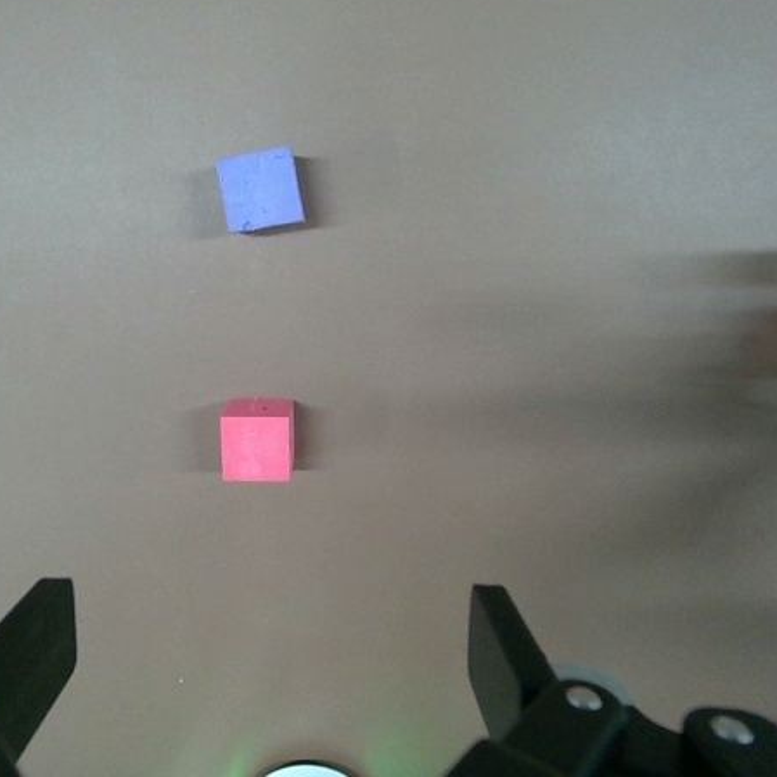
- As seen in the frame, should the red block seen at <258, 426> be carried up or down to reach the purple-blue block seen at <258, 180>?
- Up.
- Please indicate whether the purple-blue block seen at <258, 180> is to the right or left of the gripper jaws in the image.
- Left.
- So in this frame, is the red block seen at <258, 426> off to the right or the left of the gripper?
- Left.
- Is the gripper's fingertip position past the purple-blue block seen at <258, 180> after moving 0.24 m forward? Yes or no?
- No.
